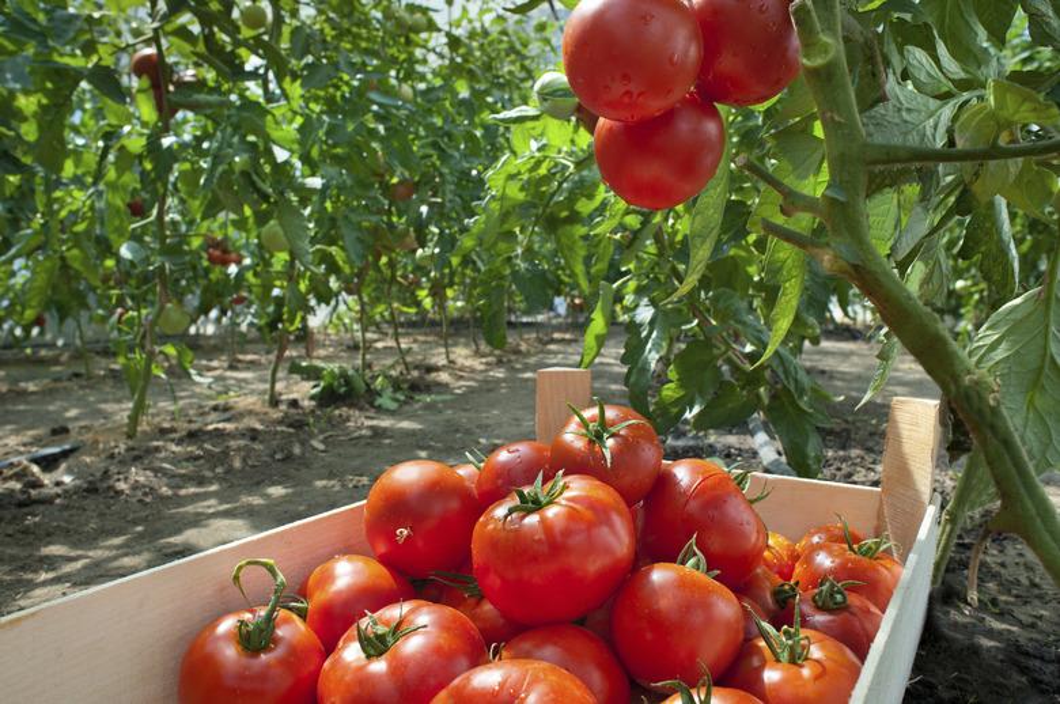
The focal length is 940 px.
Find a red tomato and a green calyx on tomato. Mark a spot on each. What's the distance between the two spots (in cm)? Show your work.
Red tomato: at (553, 549), depth ≈ 46.6 cm
Green calyx on tomato: at (264, 619), depth ≈ 49.8 cm
Difference in the image plane ≈ 15.8 cm
Depth difference = 49.8 - 46.6 = 3.2 cm
Total distance = sqrt(difference in the image plane^2 + depth difference^2) = sqrt(15.8^2 + 3.2^2) = 16.1 cm
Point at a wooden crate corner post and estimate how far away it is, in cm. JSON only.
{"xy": [559, 398], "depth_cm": 68.8}
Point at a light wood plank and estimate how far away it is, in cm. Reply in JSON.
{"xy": [908, 468], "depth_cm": 62.8}
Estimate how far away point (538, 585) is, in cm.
47.0
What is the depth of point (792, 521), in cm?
71.3
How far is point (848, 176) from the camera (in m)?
0.367
